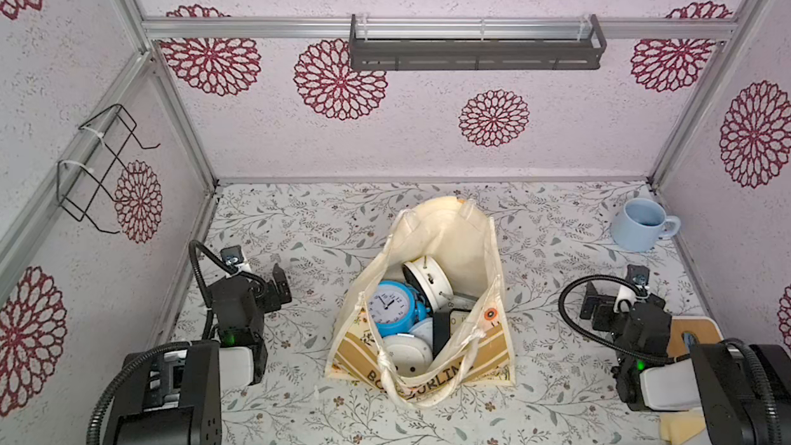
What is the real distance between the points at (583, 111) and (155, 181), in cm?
98.9
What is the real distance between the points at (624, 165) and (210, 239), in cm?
105.9
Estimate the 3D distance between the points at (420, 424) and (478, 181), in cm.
64.4
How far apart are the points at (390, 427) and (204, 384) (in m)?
0.451
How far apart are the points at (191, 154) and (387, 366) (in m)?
0.827
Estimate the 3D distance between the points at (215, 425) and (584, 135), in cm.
102.7
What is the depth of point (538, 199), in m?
1.194
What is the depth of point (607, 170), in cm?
126.2
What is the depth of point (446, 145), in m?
1.206
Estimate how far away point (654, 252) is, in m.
1.095
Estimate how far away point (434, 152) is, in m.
1.215
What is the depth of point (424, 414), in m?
0.860
